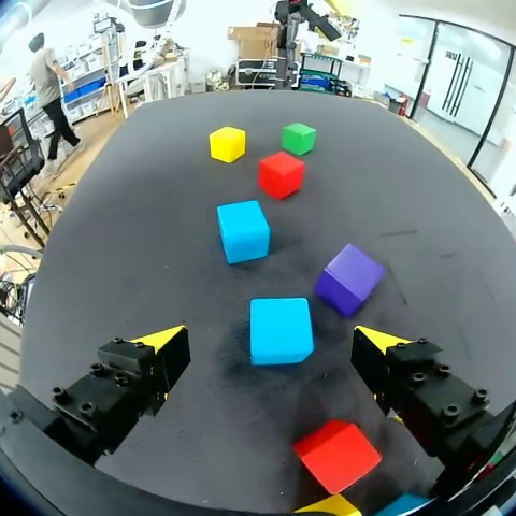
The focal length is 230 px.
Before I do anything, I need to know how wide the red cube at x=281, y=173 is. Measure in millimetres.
42 millimetres
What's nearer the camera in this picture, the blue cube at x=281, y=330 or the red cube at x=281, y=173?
the blue cube
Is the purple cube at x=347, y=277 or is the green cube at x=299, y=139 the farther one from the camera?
the green cube
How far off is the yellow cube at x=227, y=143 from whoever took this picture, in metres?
0.225 metres
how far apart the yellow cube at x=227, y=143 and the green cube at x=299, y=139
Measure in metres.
0.085 metres
